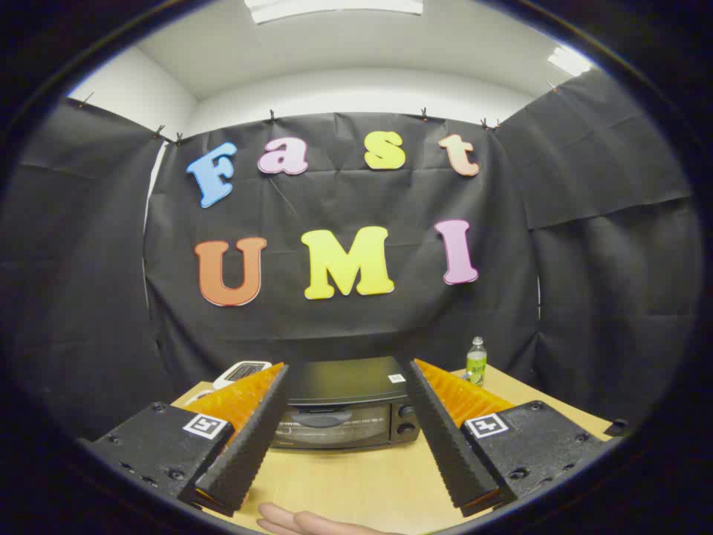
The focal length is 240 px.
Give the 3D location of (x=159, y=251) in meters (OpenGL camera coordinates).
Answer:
(-0.888, 0.096, -0.832)

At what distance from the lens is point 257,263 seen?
92.6 centimetres

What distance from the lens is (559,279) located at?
85.1cm

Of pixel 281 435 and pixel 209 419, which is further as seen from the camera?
pixel 281 435

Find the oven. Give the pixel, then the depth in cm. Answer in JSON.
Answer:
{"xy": [344, 404], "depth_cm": 35.0}

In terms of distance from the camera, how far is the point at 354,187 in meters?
1.063

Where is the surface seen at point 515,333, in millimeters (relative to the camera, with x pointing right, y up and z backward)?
(750, -344, -931)

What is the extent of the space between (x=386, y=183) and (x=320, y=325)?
78.6 cm

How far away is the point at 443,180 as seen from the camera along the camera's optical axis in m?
1.101

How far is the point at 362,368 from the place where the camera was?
1.666 ft

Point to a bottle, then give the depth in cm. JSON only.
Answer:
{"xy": [477, 361], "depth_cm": 56.1}

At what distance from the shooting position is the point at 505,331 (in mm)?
932

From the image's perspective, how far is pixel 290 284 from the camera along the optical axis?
92.4 cm

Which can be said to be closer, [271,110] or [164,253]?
[164,253]

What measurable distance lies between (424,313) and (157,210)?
137.0cm

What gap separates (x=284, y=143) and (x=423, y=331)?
4.051 feet

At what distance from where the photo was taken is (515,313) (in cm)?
94.7

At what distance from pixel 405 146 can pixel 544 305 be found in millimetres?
1190

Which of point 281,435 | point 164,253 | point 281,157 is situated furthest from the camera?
point 281,157
